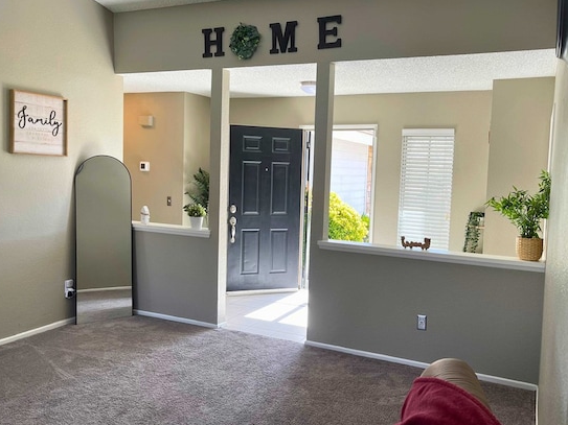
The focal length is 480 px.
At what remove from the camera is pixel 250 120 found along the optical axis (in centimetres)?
652

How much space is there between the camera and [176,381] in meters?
3.39

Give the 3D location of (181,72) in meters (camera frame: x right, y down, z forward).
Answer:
(-0.99, -1.35, 4.68)

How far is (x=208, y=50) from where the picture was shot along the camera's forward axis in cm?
440

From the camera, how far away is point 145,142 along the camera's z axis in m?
6.49

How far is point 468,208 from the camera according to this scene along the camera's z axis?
5.34 meters

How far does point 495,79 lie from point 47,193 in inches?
163

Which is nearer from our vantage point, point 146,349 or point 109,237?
point 146,349

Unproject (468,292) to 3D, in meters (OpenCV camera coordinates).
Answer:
(1.36, 0.59, 3.51)

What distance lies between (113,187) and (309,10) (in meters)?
2.49

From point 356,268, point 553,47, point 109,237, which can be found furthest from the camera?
point 109,237

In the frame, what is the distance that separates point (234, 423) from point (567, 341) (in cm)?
217

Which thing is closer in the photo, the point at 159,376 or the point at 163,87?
the point at 159,376

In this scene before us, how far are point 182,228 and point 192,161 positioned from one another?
6.50ft

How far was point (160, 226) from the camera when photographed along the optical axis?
15.7 feet

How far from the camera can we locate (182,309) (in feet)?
15.5

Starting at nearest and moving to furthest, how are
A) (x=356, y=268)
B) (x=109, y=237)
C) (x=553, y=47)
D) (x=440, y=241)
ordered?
1. (x=553, y=47)
2. (x=356, y=268)
3. (x=109, y=237)
4. (x=440, y=241)

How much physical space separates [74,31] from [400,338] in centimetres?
393

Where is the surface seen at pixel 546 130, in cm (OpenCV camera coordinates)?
(233, -73, 419)

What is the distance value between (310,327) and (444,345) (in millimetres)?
1121

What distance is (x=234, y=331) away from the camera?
14.7 ft

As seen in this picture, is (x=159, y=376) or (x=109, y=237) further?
(x=109, y=237)

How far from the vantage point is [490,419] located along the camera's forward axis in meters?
1.08
